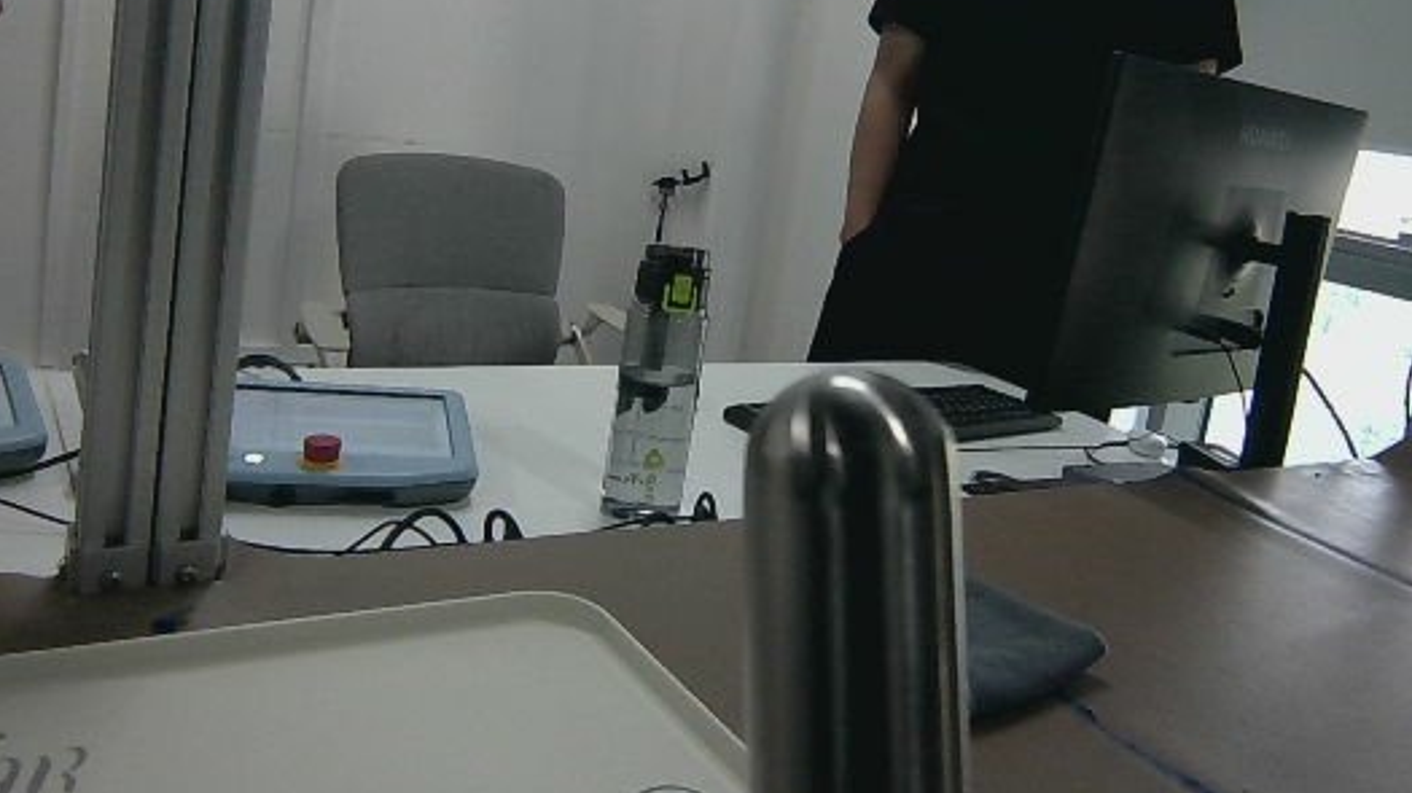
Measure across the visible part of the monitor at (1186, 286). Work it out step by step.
Real size ≈ 31.4 cm
Endpoints: (1158, 400), (1238, 82)
Size in the image = √((1238 − 1158)² + (400 − 82)²) = 328 px
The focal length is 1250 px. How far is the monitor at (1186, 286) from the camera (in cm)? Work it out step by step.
Depth = focal length × real size / size in the image = 1250 × 31.4 / 328 = 119.7 cm
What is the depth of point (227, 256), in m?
0.588
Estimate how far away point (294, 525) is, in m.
0.943
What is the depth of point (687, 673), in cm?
60.0
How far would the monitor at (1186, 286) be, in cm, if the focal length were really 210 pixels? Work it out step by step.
Depth = focal length × real size / size in the image = 210 × 31.4 / 328 = 20.1 cm
